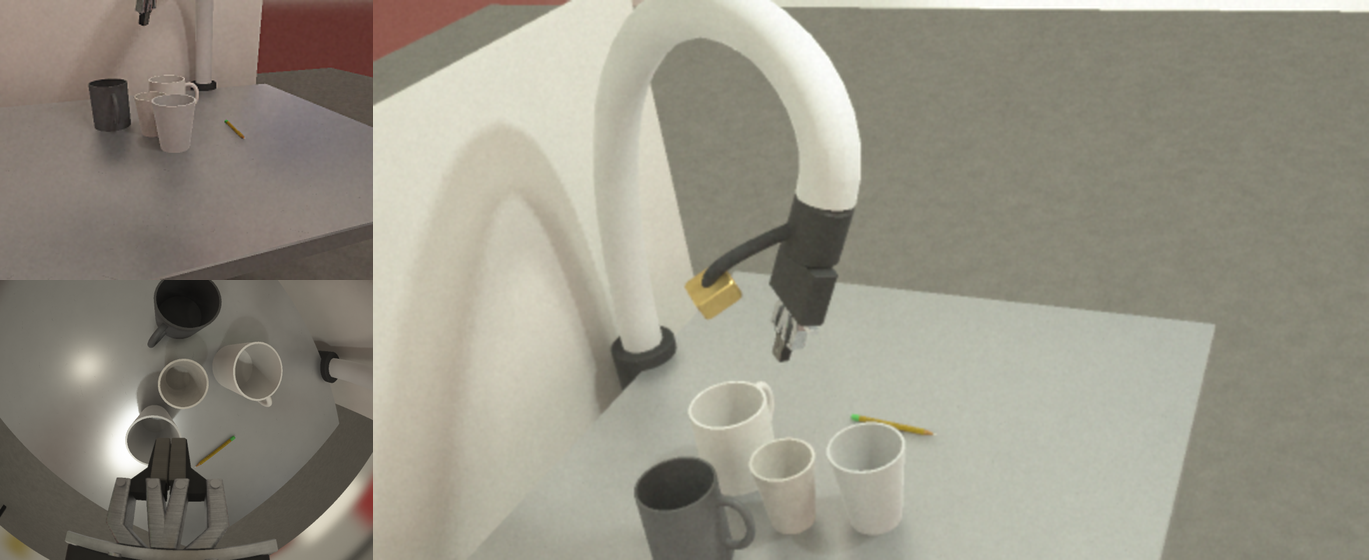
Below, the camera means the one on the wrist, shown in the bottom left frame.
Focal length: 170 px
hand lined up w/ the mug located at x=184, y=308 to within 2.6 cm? No
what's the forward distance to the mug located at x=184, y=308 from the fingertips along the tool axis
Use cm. 26.5
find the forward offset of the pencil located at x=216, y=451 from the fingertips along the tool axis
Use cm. 17.0
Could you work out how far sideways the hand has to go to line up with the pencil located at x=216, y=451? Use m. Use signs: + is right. +0.075
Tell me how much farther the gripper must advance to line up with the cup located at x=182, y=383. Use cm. 21.4
